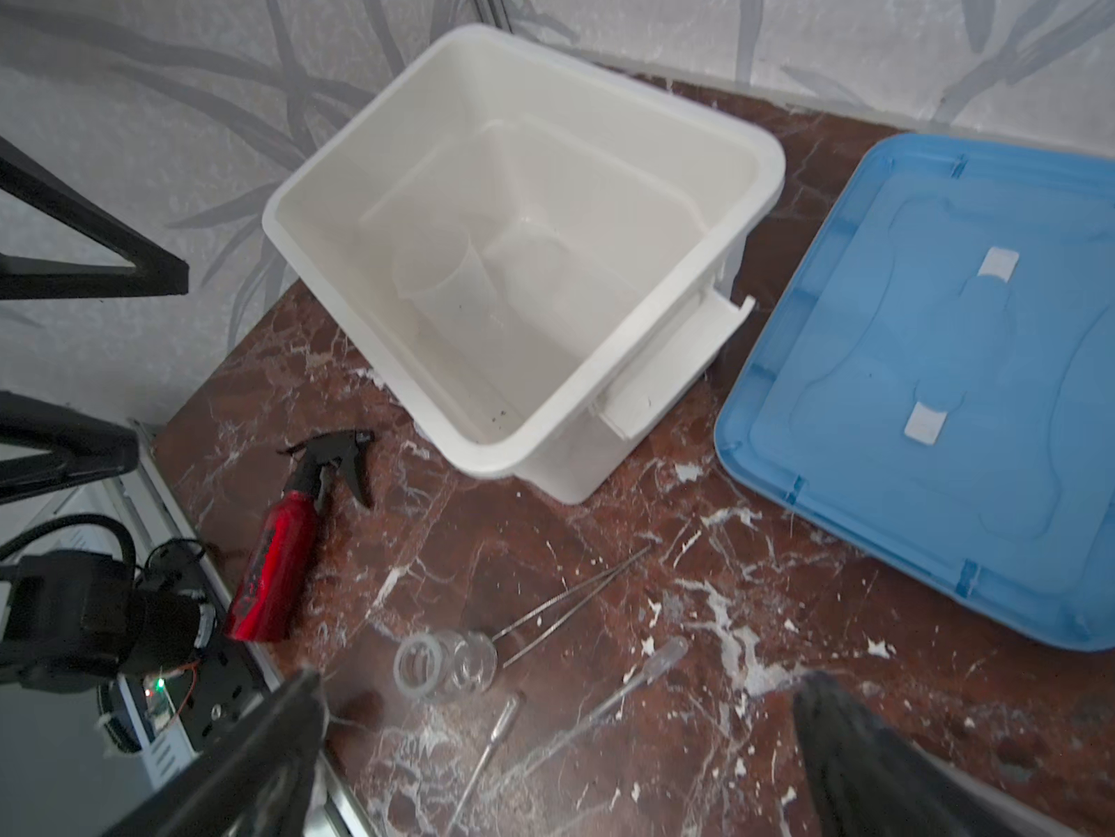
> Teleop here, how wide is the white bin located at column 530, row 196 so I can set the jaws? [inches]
Approximately 9.4 inches.
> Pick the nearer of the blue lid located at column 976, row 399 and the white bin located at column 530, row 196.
The blue lid is closest.
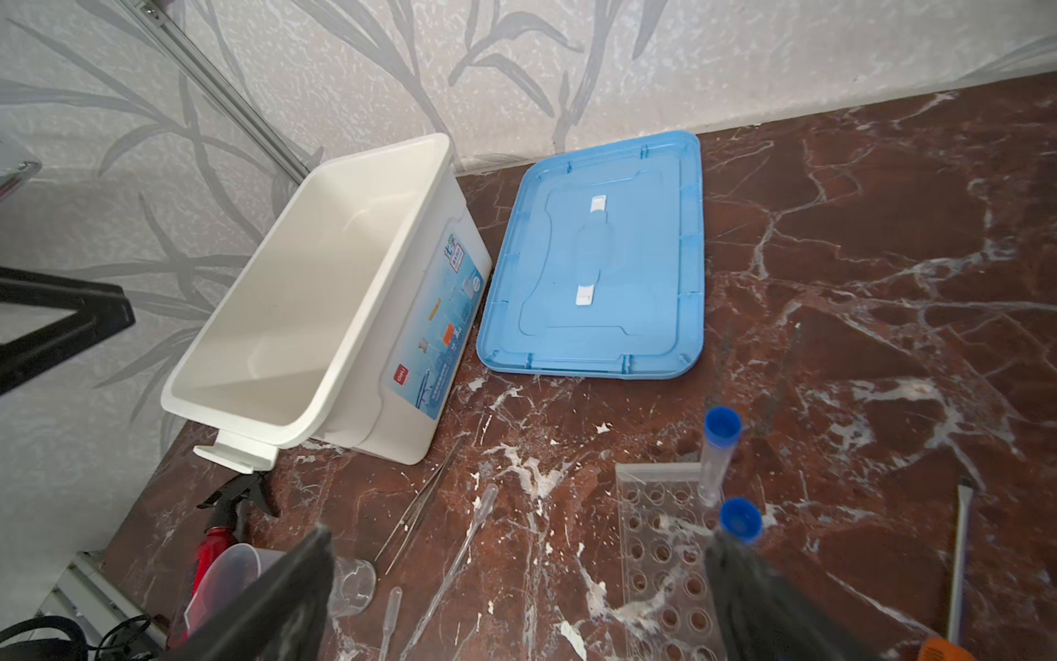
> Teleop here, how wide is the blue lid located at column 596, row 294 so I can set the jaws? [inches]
Approximately 9.9 inches.
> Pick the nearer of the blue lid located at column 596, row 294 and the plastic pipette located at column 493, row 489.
The plastic pipette is closest.
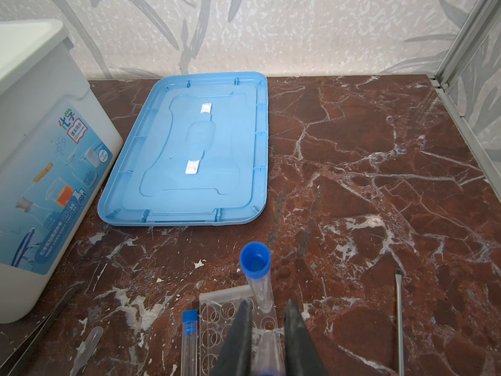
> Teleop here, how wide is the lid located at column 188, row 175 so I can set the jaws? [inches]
Approximately 9.8 inches.
